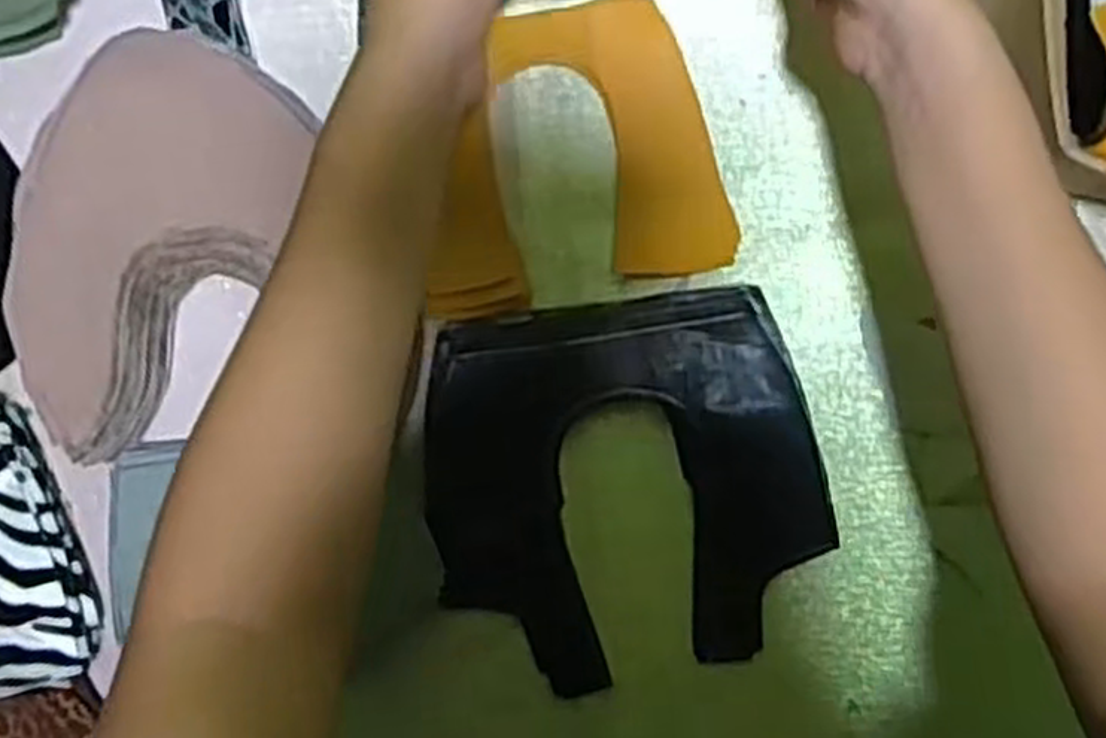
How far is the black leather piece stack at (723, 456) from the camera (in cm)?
54.4
